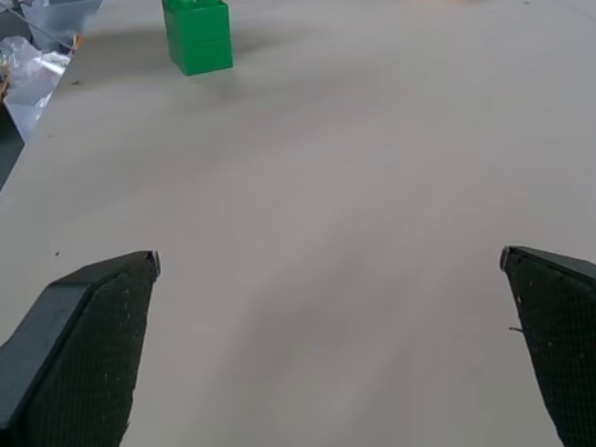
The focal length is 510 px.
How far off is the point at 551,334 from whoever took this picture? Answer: 8.3 cm
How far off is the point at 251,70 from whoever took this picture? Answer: 34.0 cm
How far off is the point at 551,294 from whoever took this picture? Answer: 8.4 cm
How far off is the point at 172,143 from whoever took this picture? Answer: 26.7 cm
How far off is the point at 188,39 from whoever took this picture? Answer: 30.6 cm
